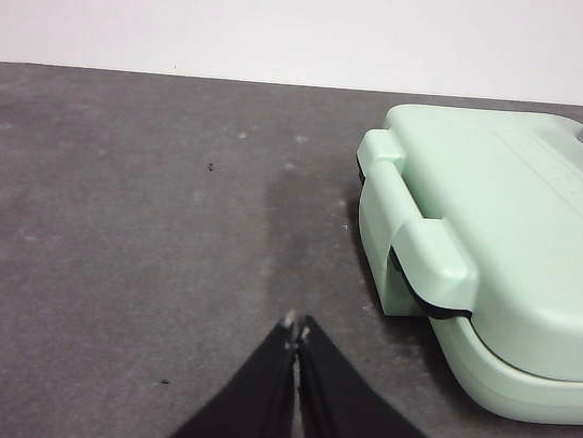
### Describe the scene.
A pale mint-green, rounded appliance or case with a lid and a front handle sits on a dark, mottled surface, partly out of frame. A plain pale wall or backdrop runs along the top, and the dark, blurry tips of what is likely the gripper show at the bottom. The rest of the surface is mostly bare, with a few small specks.

### What's the spatial distance between the spot at pixel <146, 200> and the griddle @ <505, 237> (inches)? Digits only.
10.8

### Please report the distance between the lens and the spot at pixel <414, 161>. Answer in inches. Digits only.
12.5

### Tell me the distance between the camera and the griddle @ <505, 237>. Answer in inches. Digits only.
9.2

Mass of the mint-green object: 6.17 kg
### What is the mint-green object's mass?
The mint-green object has a mass of 6.17 kg.

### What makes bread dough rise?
Yeast

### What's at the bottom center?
Dark, blurry gripper tips

### How far apart, point to point, are the spot at pixel <414, 161> and the spot at pixel <574, 314> (inches)? Digits only.
5.8

